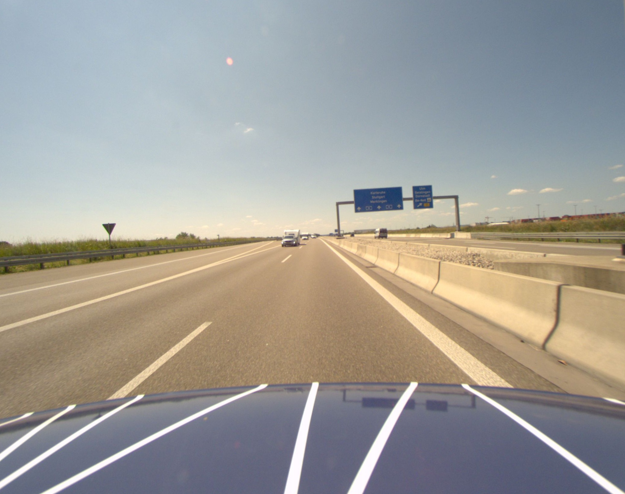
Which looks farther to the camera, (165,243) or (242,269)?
(165,243)

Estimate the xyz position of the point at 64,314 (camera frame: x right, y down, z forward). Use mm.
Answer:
(-5774, 1556, 6933)

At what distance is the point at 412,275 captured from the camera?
8.90 meters

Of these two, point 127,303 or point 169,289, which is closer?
point 127,303

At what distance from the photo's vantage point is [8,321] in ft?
21.6

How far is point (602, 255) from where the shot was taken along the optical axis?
1412 centimetres

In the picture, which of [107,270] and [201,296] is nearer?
[201,296]

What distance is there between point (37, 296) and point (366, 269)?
38.3ft

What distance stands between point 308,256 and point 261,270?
25.7 ft

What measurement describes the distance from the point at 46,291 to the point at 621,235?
37254 mm

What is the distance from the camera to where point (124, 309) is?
23.5 feet

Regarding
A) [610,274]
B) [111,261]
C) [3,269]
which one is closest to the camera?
[610,274]

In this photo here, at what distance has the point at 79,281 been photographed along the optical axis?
1242 centimetres

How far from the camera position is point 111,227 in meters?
26.6

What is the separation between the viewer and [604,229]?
25.5 meters

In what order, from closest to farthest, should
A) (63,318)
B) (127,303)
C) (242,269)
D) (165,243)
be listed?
(63,318) → (127,303) → (242,269) → (165,243)

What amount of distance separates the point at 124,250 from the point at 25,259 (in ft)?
29.5

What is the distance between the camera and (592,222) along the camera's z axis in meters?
27.2

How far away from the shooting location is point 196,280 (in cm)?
1170

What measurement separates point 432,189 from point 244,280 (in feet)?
161

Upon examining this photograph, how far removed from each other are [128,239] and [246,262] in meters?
20.9

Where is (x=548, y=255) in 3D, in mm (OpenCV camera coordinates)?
(12713, 420, 15550)

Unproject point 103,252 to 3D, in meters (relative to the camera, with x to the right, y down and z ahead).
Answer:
(-18.62, 0.47, 26.38)
